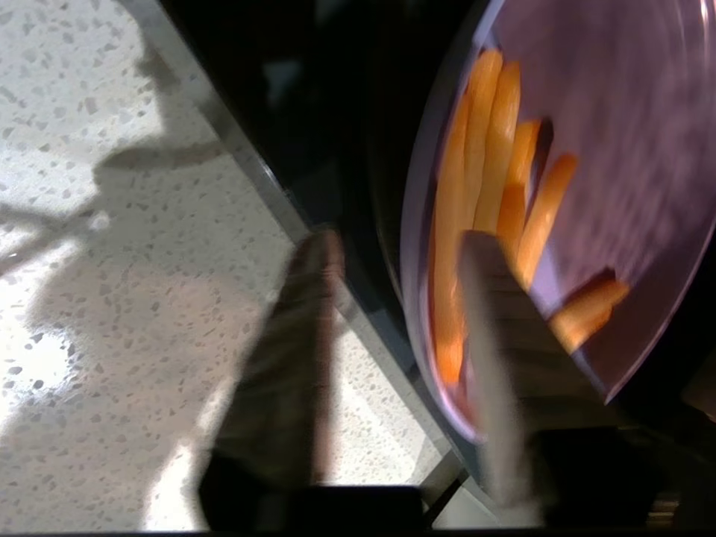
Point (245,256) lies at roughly 8.1 in from the camera.
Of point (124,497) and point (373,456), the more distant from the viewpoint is point (373,456).
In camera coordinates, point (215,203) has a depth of 7.5 in.
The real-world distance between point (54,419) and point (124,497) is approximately 2.1 in.
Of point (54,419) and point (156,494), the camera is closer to point (54,419).
